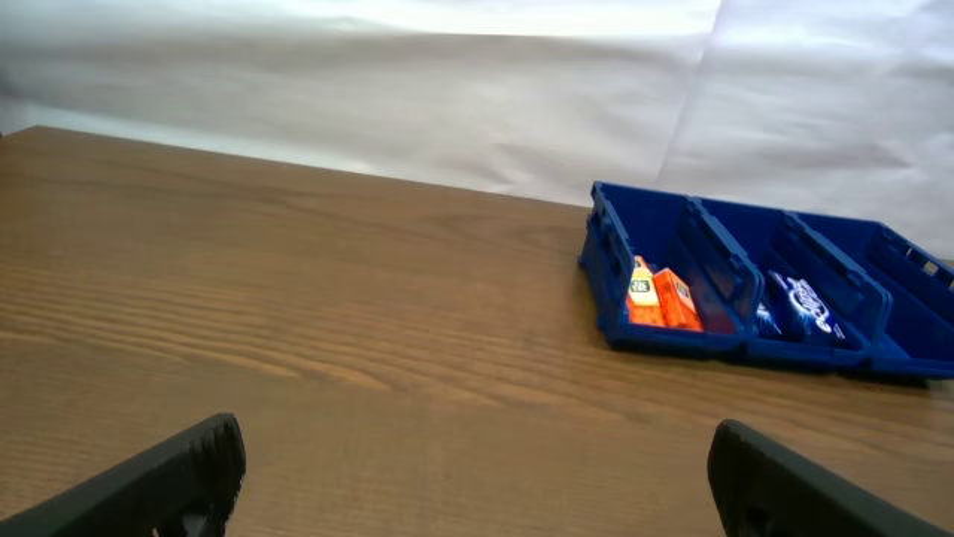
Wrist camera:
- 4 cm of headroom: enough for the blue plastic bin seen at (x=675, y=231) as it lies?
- No
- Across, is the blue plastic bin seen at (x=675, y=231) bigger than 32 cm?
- No
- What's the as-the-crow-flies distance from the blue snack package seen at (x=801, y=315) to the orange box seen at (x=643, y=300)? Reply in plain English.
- roughly 11.9 cm
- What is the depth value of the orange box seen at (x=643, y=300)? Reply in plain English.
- It's 39.7 cm away.
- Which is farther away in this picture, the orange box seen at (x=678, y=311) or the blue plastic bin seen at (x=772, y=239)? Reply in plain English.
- That's the blue plastic bin.
